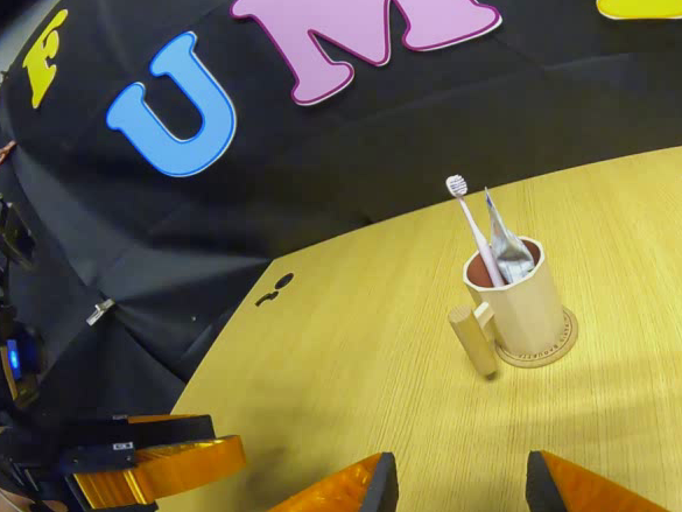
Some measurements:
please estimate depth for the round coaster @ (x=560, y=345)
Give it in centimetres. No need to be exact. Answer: Somewhere near 30 centimetres.
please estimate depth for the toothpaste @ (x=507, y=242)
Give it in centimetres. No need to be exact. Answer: Somewhere near 29 centimetres.
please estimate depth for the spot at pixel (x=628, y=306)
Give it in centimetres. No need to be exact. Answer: Somewhere near 28 centimetres.
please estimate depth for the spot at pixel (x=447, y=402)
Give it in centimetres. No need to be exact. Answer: Somewhere near 33 centimetres.
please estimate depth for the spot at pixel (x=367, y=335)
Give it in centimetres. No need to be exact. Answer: Somewhere near 50 centimetres.
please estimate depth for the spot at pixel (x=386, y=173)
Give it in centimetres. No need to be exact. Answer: Somewhere near 69 centimetres.
